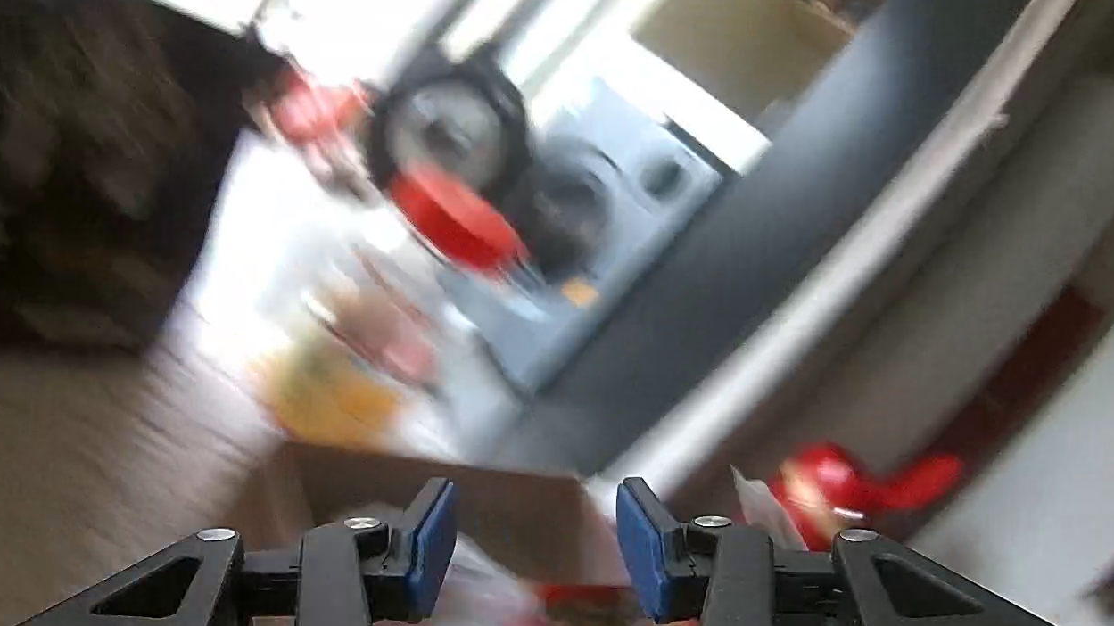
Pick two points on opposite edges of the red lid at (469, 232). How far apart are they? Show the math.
True size ~ 6.6 cm
Edges: (398, 175), (509, 264)
Size in pixels = sqrt((509 - 398)**2 + (264 - 175)**2) = 142 px
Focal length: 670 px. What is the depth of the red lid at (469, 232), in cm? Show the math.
Depth = focal length * true size / size in pixels = 670 * 6.6 / 142 = 31.1 cm
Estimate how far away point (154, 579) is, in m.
0.08
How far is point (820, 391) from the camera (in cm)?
159.1
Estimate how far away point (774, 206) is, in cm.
148.0
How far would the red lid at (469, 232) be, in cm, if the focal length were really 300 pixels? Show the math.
Depth = focal length * true size / size in pixels = 300 * 6.6 / 142 = 13.9 cm
